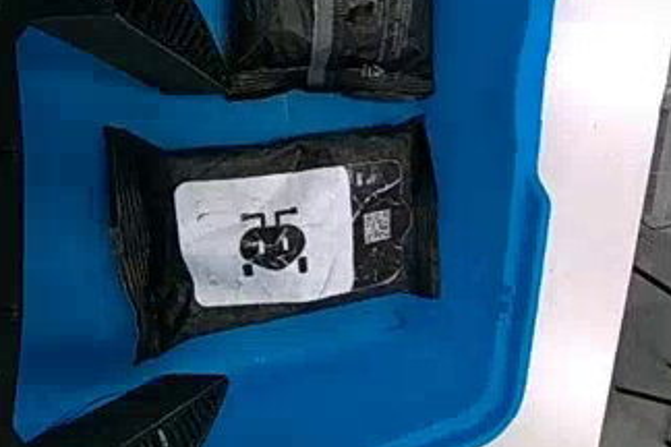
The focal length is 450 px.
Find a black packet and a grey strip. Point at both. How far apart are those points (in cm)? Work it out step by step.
Black packet: at (278, 230), depth ≈ 18.3 cm
Grey strip: at (315, 65), depth ≈ 18.4 cm
Difference in the image plane ≈ 7.0 cm
Depth difference = 18.4 − 18.3 = 0.1 cm
Straight-line distance = √(difference in the image plane² + depth difference²) = √(7.0² + 0.1²) = 7.0 cm
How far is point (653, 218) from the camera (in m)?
1.006
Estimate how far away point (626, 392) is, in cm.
183.1
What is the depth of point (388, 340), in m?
0.249
